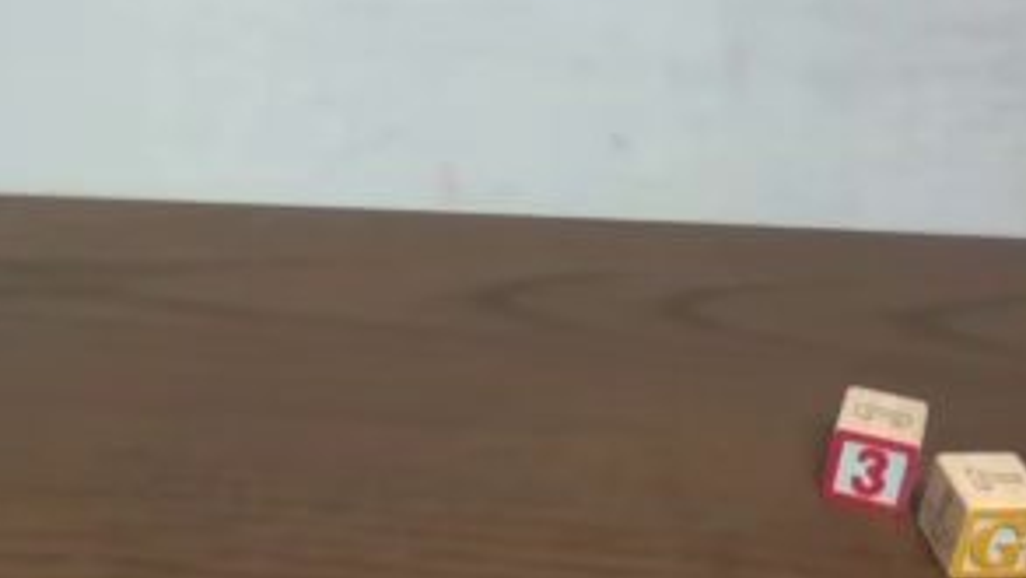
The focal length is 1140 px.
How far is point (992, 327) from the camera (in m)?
0.528
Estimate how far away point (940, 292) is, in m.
0.558
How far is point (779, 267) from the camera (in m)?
0.573
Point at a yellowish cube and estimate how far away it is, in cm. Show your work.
Location: (989, 509)
Edges: (985, 453), (985, 576)
Size in pixels = 576 - 453 = 123 px
Physical size ≈ 4.0 cm
Depth = focal length × physical size / size in pixels = 1140 × 4.0 / 123 = 37.1 cm
